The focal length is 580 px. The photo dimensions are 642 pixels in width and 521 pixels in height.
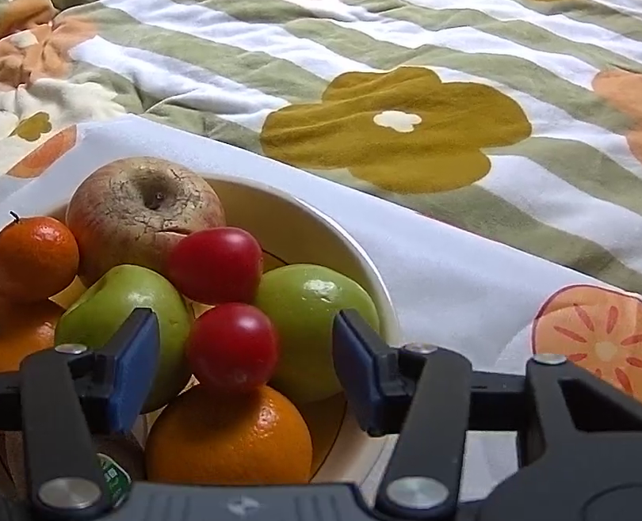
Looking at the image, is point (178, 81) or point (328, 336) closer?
point (328, 336)

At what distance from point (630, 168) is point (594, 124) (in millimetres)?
80

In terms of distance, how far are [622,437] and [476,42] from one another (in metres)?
0.807

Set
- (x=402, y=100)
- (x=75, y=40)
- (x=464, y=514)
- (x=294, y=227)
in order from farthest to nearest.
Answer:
1. (x=75, y=40)
2. (x=402, y=100)
3. (x=294, y=227)
4. (x=464, y=514)

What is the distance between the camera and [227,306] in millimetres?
196

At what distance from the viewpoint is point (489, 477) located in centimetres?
23.0

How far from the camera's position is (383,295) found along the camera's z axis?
9.74 inches

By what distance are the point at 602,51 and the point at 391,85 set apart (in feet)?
1.171

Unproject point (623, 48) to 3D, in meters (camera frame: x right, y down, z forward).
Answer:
(0.477, -0.304, 0.784)

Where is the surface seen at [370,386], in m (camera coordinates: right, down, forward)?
(0.009, 0.023, 0.105)

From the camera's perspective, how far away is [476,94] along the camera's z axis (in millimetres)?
692

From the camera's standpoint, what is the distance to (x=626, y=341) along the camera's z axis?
0.891ft

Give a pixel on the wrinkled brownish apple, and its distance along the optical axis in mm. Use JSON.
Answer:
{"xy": [146, 218], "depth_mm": 230}

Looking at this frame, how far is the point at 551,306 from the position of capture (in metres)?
0.288

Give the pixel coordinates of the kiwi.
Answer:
[118, 468]

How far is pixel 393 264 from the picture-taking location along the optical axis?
0.995 feet

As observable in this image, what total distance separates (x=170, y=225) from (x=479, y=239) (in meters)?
0.171

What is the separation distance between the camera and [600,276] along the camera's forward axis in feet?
1.737

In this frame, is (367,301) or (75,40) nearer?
(367,301)
